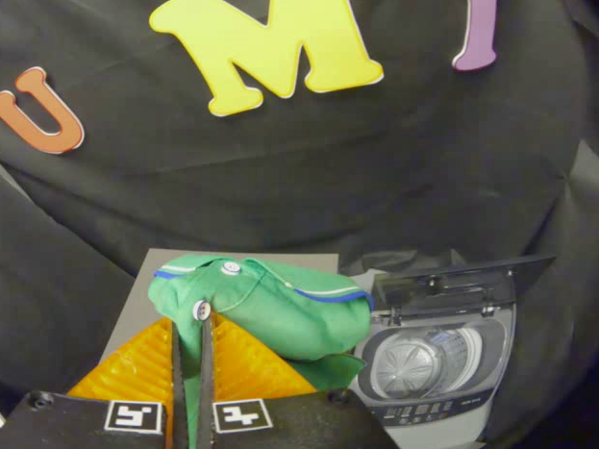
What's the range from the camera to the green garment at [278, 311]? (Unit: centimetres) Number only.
14.2
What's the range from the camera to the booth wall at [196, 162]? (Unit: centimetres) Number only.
71.1
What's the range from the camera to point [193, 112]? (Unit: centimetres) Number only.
56.1
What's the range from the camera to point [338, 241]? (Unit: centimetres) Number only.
119.3
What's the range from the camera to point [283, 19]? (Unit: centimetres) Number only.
38.0
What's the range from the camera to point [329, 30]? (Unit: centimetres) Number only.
40.4
